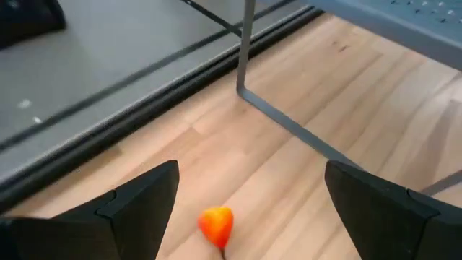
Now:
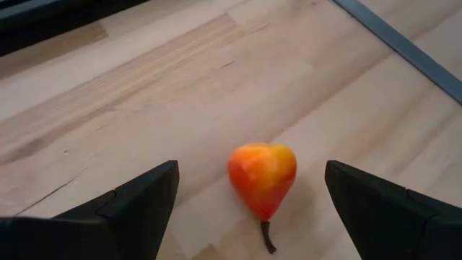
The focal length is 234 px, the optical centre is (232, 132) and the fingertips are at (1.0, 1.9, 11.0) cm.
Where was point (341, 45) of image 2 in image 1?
[261, 136]
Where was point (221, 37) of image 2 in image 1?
[190, 143]
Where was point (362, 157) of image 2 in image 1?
[270, 210]
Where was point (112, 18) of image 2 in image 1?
[124, 142]
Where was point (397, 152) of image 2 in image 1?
[291, 204]
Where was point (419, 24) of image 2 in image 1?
[307, 114]
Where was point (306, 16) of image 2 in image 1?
[240, 120]
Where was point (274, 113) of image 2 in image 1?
[224, 187]
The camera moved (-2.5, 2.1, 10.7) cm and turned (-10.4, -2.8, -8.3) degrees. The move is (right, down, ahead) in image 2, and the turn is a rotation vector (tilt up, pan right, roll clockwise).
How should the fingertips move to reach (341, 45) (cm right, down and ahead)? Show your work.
Same point in image 1: (261, 136)
Lens distortion: small
Corrected for the turn = (261, 136) rotated by (10.4, 2.8, 8.3) degrees = (275, 98)
Parallax in x = 275 - 341 = -66 px
Pixels from centre = 275 - 232 = 43 px
Depth = (focal length * move right - pixels from centre * move ahead) / parallax = (234 * (-2.5) - 43 * 10.7) / (-66) = (-585 - 460.1) / (-66) = -1045.1 / (-66) = 15.8 cm
Right of the camera = (x - centre x) * depth / focal length = (341 - 232) * 15.8 / 234 = 7.4 cm
Down from the camera = (y - centre y) * depth / focal length = (45 - 132) * 15.8 / 234 = -5.9 cm
Offset = (right, down, depth) - fingertips = (7.4, -5.9, 15.8) - (1.0, 1.9, 11.0) = (6.4, -7.8, 4.8) cm
Would the fingertips close on that exact spot? no
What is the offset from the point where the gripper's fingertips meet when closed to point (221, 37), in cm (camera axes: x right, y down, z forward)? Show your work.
Same point in image 1: (190, 143)
Lens distortion: small
Corrected for the turn = (190, 143) rotated by (10.4, 2.8, 8.3) degrees = (203, 95)
Parallax in y = 95 - 37 = 58 px
Pixels from centre = 95 - 132 = -37 px
Depth = (focal length * move down - pixels from centre * move ahead) / parallax = (234 * 2.1 - (-37) * 10.7) / 58 = (491.4 - (-395.9)) / 58 = 887.3 / 58 = 15.3 cm
Right of the camera = (x - centre x) * depth / focal length = (221 - 232) * 15.3 / 234 = -0.7 cm
Down from the camera = (y - centre y) * depth / focal length = (37 - 132) * 15.3 / 234 = -6.2 cm
Offset = (right, down, depth) - fingertips = (-0.7, -6.2, 15.3) - (1.0, 1.9, 11.0) = (-1.7, -8.1, 4.3) cm
Would the fingertips close on that exact spot? no
